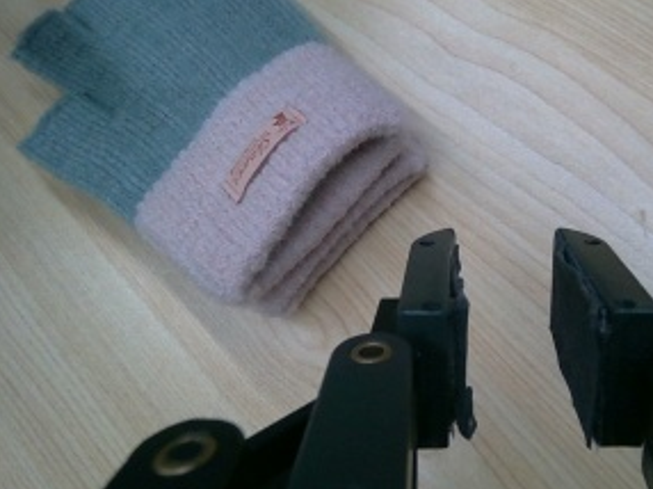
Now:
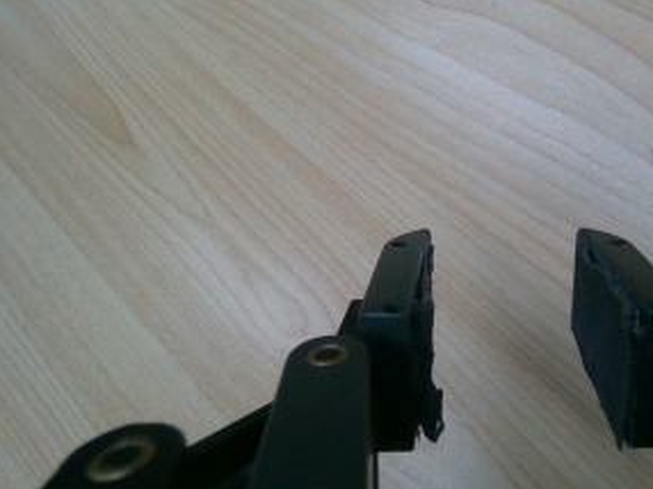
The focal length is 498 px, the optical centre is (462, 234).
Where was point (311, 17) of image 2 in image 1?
[342, 52]
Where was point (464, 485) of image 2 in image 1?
out of view
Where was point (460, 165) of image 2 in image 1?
[474, 207]
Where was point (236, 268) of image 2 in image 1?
hidden
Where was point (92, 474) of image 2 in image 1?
on the gripper
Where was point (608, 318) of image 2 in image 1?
on the gripper
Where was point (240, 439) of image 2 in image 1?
on the gripper
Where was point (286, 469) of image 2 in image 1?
on the gripper
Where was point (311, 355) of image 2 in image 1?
on the gripper
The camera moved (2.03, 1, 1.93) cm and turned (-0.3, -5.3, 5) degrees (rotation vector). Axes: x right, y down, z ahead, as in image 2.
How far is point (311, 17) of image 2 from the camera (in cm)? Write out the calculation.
Same point in image 1: (342, 52)
Lens distortion: small
Corrected for the turn = (342, 52) rotated by (0.3, 5.3, -5) degrees = (374, 62)
Shift in x = 374 - 311 = 63 px
Pixels from centre = 374 - 462 = -88 px
Depth = (focal length * move right - pixels from centre * move ahead) / shift = (498 * 2.03 - (-88) * 1.93) / 63 = (1010.94 - (-169.84)) / 63 = 1180.78 / 63 = 18.7 cm
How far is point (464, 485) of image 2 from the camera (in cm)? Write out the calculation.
Same point in image 1: out of view, so can't triangulate
Depth: about 12.9 cm
